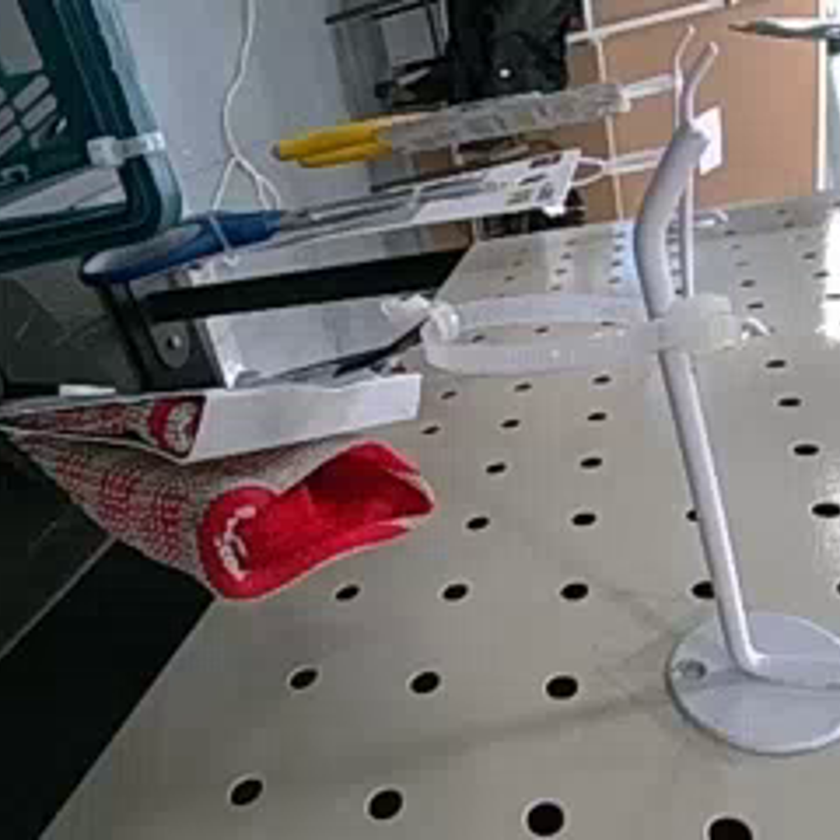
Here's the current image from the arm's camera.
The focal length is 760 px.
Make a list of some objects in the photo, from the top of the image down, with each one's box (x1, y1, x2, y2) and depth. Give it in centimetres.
white cable: [210, 0, 284, 210]; 239.3 cm
black bag: [410, 0, 578, 105]; 276.3 cm
yellow handled tool: [273, 116, 420, 168]; 44.0 cm
blue handled tool: [80, 182, 494, 287]; 30.2 cm

